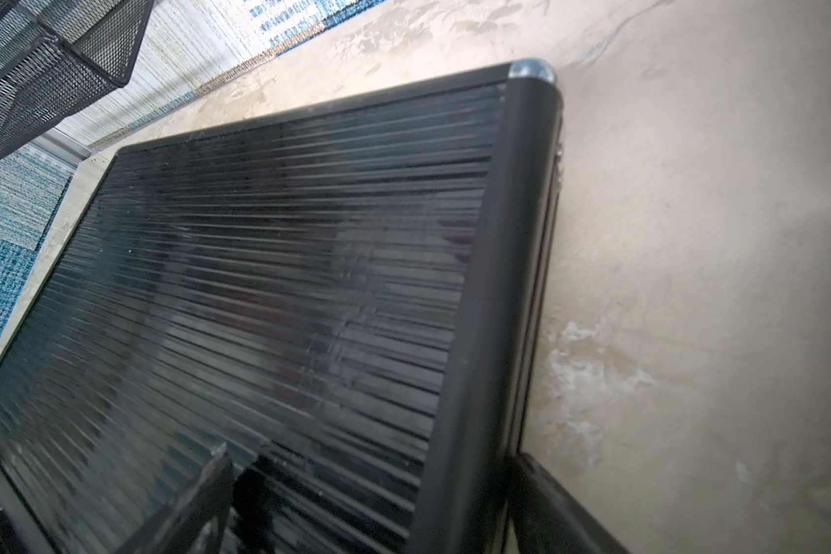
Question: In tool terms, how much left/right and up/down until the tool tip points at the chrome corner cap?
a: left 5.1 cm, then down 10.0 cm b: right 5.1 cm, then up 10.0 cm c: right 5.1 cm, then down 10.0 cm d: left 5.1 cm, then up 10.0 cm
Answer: b

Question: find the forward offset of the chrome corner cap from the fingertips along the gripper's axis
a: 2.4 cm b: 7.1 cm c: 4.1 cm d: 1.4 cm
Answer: b

